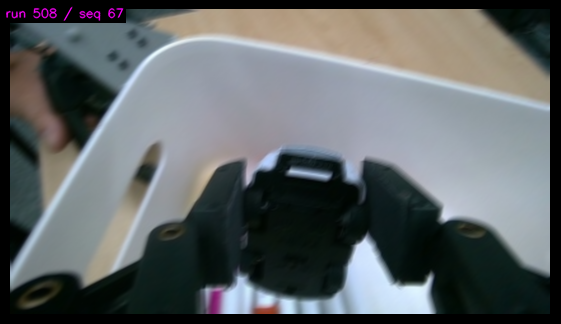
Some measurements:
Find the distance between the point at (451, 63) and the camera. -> It's roughly 36.3 centimeters from the lens.
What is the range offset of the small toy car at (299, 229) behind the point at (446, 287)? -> The small toy car at (299, 229) is farther by 3.1 centimeters.
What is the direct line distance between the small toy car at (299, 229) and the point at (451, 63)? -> I get 37.9 centimeters.
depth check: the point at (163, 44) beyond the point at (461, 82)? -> No.
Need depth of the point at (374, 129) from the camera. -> It's roughly 19.1 centimeters from the lens.
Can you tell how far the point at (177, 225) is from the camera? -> It's roughly 6.7 centimeters from the lens.
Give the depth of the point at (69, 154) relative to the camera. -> It's roughly 26.6 centimeters from the lens.
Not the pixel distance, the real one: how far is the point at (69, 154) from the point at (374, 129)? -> Looks like 27.9 centimeters.
